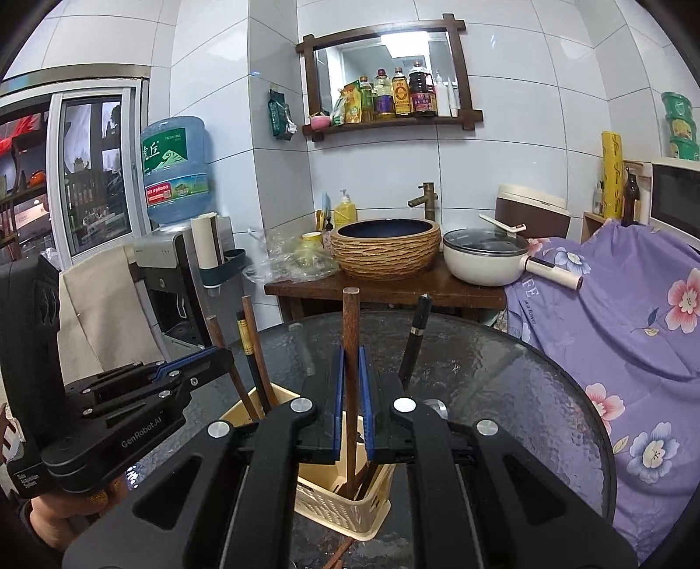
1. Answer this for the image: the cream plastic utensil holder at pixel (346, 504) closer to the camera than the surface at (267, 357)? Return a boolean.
True
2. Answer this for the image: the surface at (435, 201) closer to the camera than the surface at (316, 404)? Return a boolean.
False
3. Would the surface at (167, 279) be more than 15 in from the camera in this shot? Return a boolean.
True
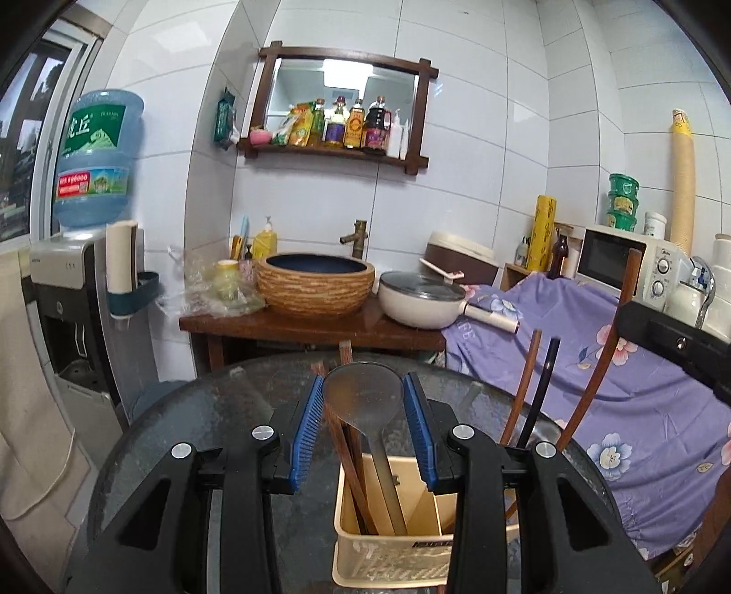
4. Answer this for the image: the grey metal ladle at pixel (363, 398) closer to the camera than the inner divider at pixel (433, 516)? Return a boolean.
True
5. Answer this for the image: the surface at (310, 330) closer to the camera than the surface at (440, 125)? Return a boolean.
True
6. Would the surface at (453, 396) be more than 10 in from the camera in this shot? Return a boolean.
True
